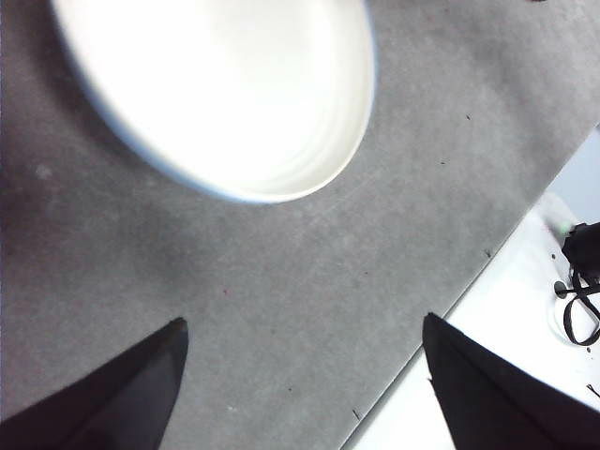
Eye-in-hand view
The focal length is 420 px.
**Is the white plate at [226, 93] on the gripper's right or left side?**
Left

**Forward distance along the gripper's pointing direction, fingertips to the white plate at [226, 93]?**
Roughly 21.5 centimeters

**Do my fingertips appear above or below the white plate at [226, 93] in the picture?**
Below

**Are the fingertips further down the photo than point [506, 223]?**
Yes

